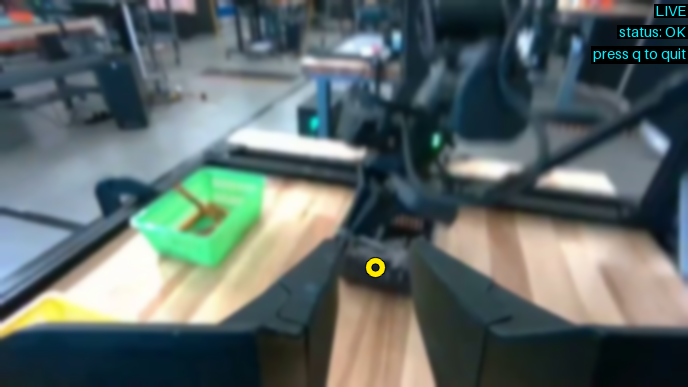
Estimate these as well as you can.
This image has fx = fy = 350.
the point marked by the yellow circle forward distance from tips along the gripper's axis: 235 mm.
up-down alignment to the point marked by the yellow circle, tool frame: Down 147 mm.
